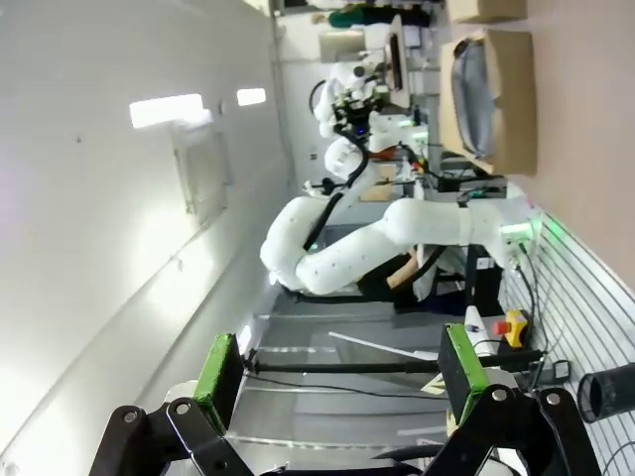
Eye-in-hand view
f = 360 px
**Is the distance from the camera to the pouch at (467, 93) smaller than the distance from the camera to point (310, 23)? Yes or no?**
Yes

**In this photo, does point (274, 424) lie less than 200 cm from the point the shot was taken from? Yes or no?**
No

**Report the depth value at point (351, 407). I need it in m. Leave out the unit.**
3.648

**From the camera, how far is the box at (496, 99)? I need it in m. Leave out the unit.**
0.482

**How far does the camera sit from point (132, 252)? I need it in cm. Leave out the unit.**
212.5

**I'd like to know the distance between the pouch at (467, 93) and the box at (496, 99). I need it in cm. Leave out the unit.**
7.6

